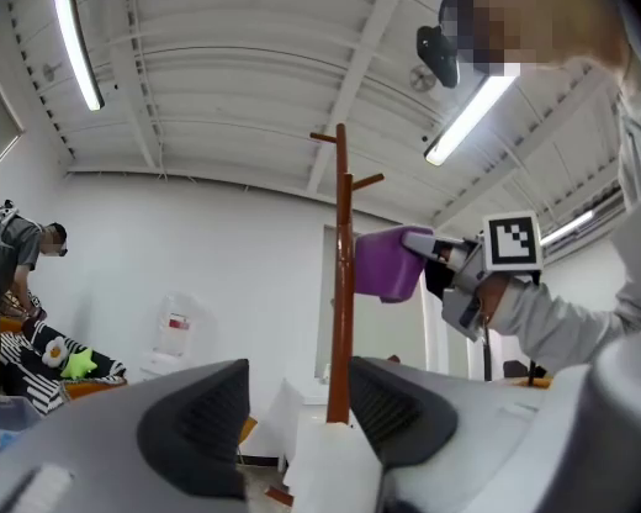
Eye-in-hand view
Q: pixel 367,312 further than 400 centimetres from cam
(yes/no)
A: no
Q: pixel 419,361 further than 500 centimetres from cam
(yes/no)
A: no
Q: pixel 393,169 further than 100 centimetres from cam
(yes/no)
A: yes
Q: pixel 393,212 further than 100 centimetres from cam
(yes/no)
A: yes
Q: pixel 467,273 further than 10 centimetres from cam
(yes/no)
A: yes
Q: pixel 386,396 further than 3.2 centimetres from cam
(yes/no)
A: yes
